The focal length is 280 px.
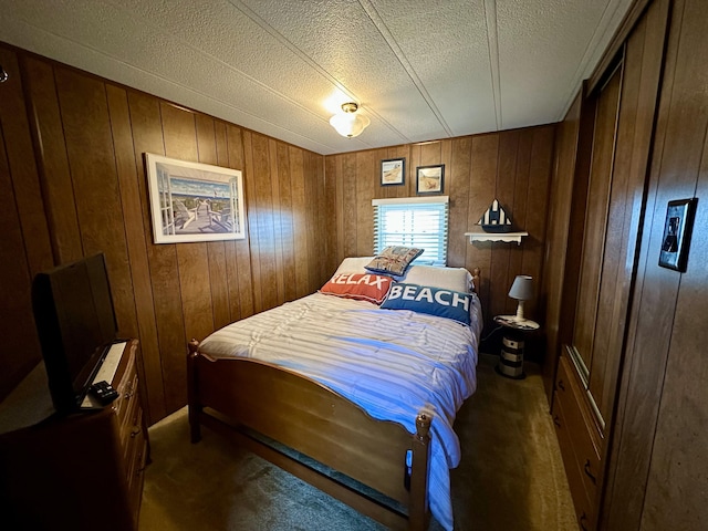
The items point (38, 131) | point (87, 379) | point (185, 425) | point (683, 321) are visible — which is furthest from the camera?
point (185, 425)

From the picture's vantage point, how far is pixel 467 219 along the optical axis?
10.0 ft

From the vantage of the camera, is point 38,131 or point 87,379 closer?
point 87,379

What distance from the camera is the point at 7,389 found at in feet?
4.75

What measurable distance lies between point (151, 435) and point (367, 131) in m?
3.10

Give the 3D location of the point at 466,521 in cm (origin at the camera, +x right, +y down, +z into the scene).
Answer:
(54, 123, 134)

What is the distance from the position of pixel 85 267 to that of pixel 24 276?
1.51ft

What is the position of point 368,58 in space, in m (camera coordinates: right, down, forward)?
(0.08, -1.17, 1.57)

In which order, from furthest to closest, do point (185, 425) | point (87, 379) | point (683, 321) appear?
point (185, 425), point (87, 379), point (683, 321)

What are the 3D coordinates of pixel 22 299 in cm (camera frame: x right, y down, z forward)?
(-175, 18, 148)

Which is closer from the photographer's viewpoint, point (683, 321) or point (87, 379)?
point (683, 321)

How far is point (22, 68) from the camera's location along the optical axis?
1.45m

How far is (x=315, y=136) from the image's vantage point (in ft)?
9.68

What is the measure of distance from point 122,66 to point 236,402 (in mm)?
2072

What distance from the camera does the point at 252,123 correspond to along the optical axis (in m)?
2.53

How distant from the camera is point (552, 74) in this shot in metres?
1.77

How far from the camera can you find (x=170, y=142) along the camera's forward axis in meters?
2.09

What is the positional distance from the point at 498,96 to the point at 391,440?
2.36 metres

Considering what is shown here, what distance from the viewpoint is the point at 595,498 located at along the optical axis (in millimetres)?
1077

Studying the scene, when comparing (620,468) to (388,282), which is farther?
(388,282)

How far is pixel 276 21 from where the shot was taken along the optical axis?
1298 millimetres

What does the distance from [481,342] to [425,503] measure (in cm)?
229

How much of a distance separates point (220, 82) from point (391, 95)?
1.16 meters
